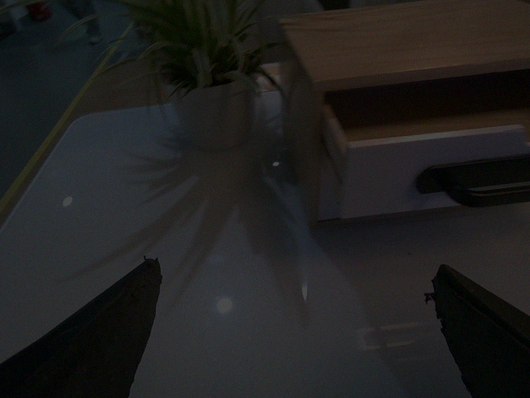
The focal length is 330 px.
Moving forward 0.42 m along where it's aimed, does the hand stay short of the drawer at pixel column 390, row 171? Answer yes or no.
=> no
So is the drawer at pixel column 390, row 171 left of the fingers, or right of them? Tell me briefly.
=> Right, as far as I can tell.
